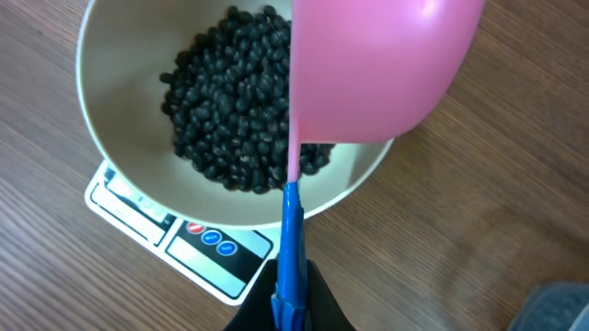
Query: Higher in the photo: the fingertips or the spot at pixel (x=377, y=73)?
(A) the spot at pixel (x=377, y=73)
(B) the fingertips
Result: (A)
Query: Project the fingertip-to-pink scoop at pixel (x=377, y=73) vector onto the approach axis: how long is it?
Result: 0.4 in
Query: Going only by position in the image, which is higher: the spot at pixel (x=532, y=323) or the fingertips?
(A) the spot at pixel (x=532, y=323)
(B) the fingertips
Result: (B)
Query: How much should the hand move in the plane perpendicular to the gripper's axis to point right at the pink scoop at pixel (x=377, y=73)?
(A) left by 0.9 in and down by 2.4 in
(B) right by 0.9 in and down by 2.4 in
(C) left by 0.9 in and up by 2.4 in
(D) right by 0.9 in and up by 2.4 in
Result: (D)
